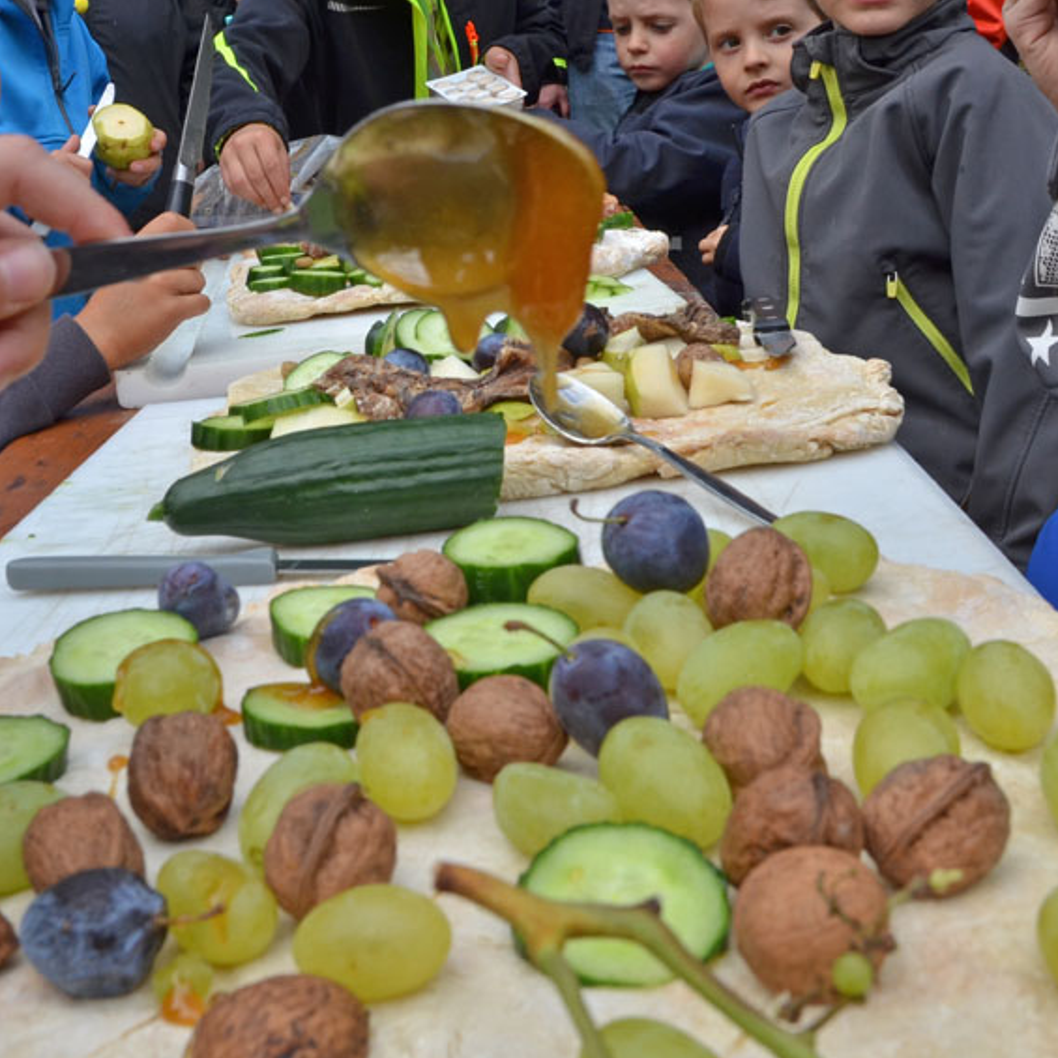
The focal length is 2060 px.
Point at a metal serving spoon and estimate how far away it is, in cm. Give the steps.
Position in the image: (617, 427)
Edge pixels: (530, 384), (778, 517)
Size in the image = √((778 - 530)² + (517 - 384)²) = 281 px
Real size ≈ 14.5 cm
Distance from the camera = focal length × real size / size in the image = 2060 × 14.5 / 281 = 106.3 cm
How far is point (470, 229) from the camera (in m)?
0.80
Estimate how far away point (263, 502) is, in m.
1.00
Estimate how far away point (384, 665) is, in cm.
76.2
